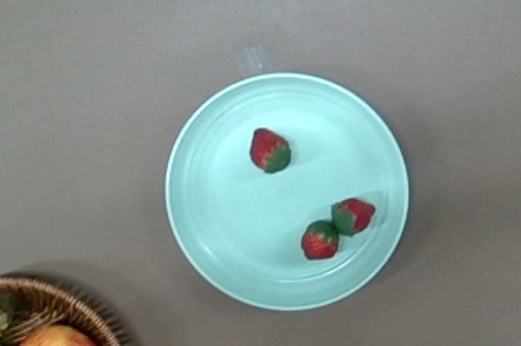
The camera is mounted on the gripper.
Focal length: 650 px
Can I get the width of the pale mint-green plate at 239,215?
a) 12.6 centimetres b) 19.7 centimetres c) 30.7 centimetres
b
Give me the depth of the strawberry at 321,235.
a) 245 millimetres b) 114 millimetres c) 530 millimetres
c
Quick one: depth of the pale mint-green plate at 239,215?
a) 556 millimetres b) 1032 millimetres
a
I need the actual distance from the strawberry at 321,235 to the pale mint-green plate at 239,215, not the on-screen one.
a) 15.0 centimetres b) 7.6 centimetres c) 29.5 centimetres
b
